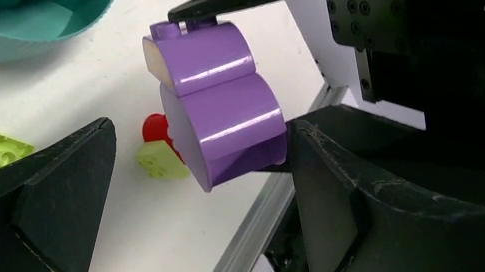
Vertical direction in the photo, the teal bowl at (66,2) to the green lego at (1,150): down.
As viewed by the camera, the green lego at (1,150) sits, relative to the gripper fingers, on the left.
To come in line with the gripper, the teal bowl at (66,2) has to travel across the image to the right.
